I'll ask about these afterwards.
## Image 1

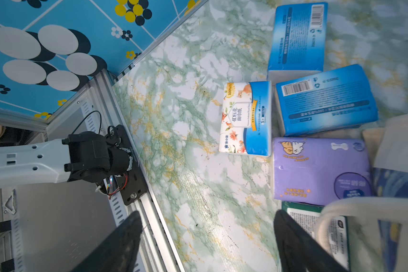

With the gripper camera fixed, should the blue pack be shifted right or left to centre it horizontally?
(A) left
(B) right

(A)

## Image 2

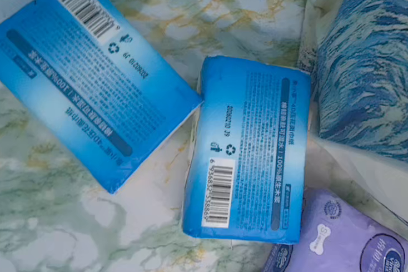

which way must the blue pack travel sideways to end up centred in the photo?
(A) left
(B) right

(B)

